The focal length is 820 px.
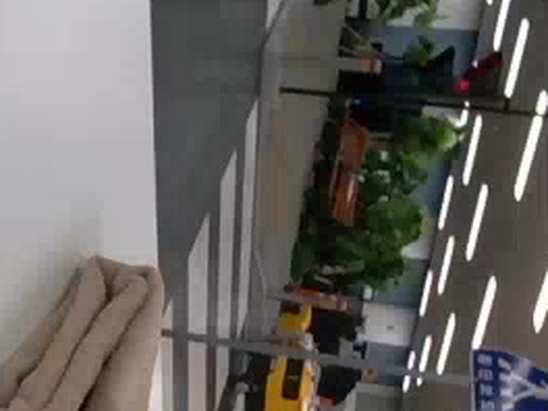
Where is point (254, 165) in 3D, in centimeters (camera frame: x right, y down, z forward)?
(-18.1, -32.7, 695.4)

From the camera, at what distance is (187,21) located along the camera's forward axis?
4239 millimetres

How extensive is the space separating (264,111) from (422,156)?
4.917m

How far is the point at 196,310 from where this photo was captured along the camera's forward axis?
5.267m

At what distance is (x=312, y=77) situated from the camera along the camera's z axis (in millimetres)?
7435

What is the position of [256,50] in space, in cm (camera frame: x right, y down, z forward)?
(-15.8, -118.2, 655.2)

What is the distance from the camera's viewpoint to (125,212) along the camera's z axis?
59.7 centimetres

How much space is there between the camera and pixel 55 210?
18.21 inches

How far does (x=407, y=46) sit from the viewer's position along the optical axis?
1118.2 cm

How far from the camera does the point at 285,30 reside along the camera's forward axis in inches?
293.53

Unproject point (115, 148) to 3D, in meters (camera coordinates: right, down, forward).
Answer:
(-0.109, -0.039, 0.557)

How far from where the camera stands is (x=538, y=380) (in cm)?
358.4

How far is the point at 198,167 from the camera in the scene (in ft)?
16.149
